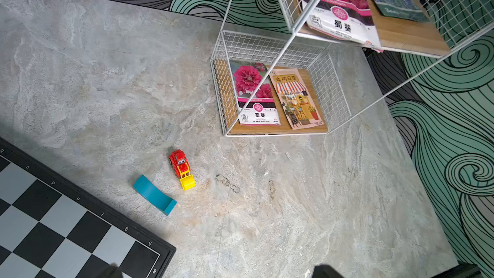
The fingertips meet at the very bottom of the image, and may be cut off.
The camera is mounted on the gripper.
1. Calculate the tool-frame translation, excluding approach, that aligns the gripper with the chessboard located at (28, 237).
24.7 centimeters left / 11.1 centimeters down.
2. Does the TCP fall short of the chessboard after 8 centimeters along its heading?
Yep.
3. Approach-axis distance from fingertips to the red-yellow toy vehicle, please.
26.5 centimeters.
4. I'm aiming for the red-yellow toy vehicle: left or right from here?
Left.
